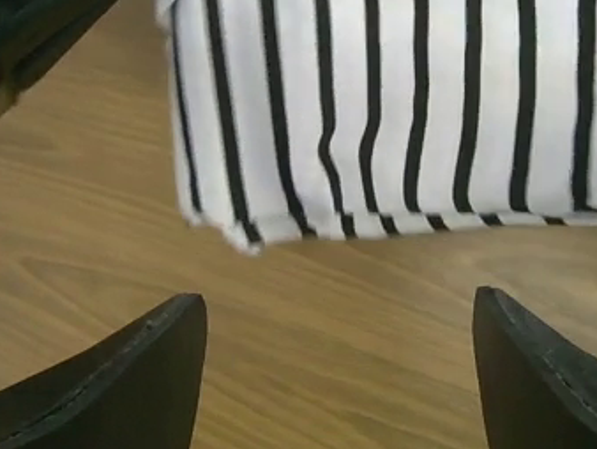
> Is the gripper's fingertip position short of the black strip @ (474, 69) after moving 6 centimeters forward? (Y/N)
Y
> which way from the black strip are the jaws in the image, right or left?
left
